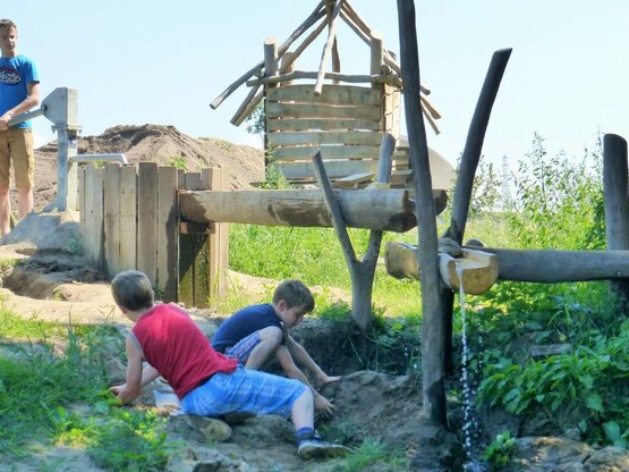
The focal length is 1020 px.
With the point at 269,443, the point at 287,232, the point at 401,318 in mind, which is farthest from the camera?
the point at 287,232

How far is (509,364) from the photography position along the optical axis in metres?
6.86

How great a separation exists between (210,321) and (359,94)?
12634 mm

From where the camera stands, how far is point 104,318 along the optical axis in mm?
7906

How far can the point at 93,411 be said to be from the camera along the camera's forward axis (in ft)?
18.9

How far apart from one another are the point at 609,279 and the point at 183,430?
3531 mm

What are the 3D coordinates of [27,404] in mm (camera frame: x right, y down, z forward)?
(-1578, 926, 5577)

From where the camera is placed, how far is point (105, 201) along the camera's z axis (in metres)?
9.89

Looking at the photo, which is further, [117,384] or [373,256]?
[373,256]

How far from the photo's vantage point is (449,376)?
7482 millimetres

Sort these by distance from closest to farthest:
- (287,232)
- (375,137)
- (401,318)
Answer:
(401,318) → (287,232) → (375,137)

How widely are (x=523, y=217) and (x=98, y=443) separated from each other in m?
6.41

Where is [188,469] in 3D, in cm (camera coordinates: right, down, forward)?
(-59, 109, 475)

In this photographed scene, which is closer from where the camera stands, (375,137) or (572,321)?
(572,321)

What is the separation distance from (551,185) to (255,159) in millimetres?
17398

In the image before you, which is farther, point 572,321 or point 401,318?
point 401,318

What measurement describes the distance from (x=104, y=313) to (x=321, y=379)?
198cm

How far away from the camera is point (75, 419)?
18.0 feet

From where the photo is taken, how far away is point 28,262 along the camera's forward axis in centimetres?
1015

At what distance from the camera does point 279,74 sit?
792 inches

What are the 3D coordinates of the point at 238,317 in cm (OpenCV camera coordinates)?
(-52, 56, 704)

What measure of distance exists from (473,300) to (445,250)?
1239 mm

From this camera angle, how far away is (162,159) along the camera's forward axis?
832 inches
